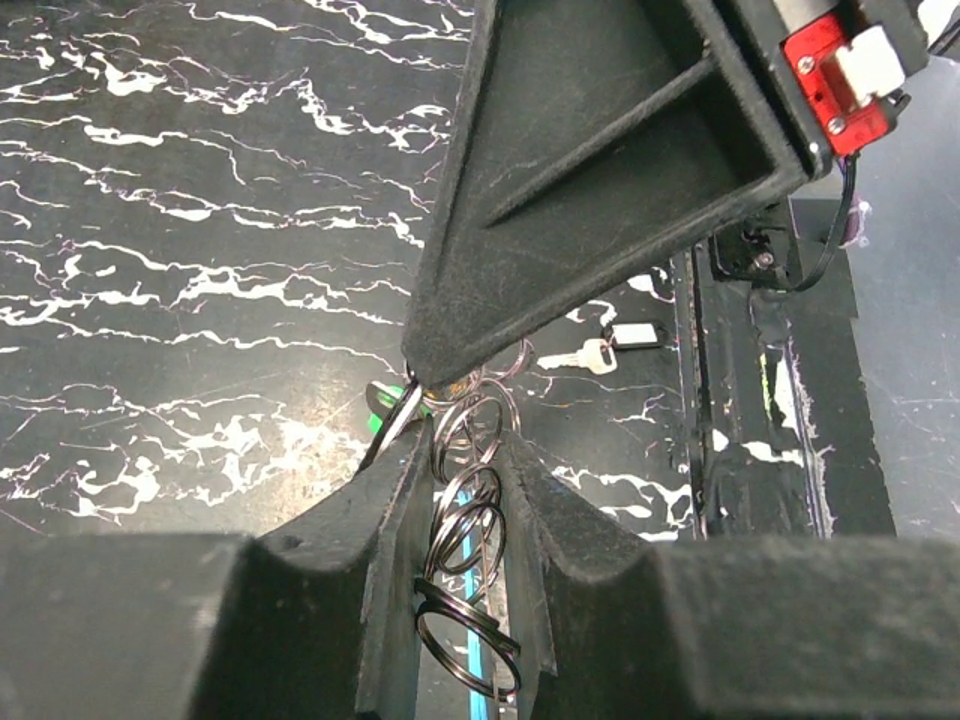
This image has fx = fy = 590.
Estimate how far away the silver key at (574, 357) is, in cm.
40.4
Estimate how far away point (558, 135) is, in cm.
11.0
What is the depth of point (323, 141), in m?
0.430
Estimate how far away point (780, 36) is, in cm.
8.7
